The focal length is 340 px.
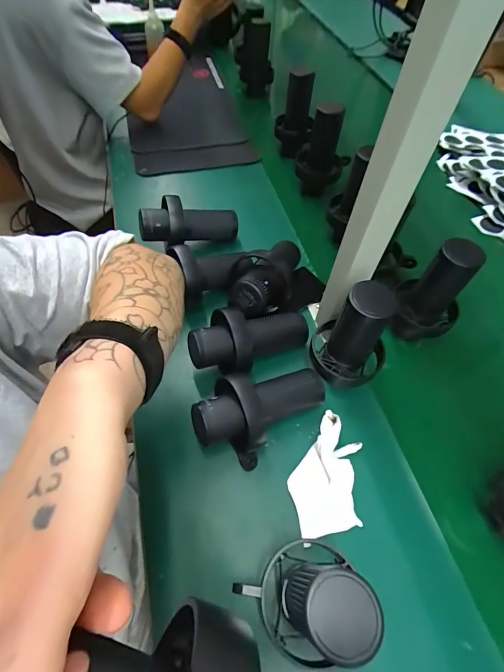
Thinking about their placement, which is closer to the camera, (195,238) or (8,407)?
(8,407)

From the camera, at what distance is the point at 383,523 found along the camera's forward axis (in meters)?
0.41

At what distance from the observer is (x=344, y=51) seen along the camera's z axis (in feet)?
3.75

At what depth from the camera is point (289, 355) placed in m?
0.54

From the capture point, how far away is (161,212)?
0.58 metres

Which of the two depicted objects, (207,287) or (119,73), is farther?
(119,73)

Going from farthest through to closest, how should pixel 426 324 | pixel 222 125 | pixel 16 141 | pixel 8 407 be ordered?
pixel 222 125 > pixel 16 141 > pixel 426 324 > pixel 8 407

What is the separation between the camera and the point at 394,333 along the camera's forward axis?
0.57 meters

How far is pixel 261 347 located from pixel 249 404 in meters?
0.12

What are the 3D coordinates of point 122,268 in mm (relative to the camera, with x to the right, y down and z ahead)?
(-103, -53, 271)

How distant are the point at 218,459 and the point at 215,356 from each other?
139 millimetres

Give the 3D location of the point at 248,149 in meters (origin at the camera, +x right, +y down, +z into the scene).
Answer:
(-0.008, -0.436, 0.811)

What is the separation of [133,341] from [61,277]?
0.351 feet

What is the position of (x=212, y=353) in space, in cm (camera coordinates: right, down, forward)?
(-5.3, 2.4, 46.2)

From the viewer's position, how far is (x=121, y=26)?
3.114 ft

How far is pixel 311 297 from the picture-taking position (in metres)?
0.60

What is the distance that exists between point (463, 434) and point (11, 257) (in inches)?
33.94

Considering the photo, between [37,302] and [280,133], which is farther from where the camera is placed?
[280,133]

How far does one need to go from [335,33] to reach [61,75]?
1031 millimetres

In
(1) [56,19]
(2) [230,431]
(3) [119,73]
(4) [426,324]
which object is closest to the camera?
(2) [230,431]

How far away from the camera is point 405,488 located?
427 mm

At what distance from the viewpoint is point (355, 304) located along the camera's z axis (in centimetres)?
38.3

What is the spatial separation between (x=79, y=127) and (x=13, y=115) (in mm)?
127
